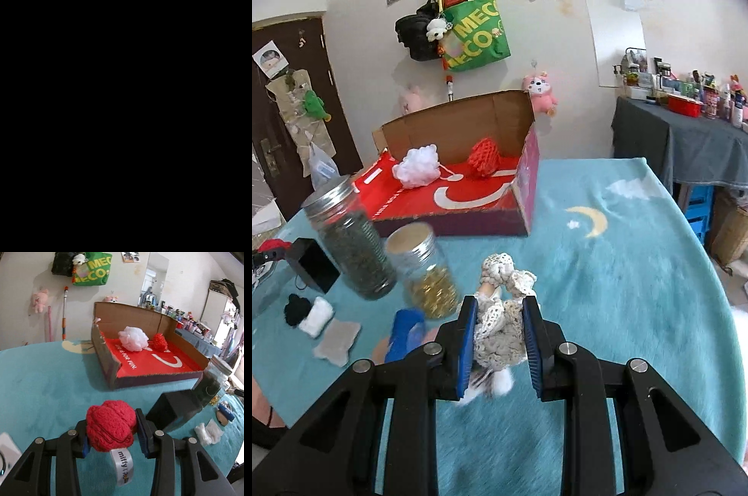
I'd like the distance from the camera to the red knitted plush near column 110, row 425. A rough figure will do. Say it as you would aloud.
eight centimetres
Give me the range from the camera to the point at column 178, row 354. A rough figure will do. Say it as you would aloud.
forty-five centimetres
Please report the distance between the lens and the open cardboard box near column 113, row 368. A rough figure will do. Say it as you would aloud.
twenty centimetres
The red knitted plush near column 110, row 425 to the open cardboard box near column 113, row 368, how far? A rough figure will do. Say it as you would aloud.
thirteen centimetres
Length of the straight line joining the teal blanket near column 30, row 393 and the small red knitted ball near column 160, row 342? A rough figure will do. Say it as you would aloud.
forty-four centimetres
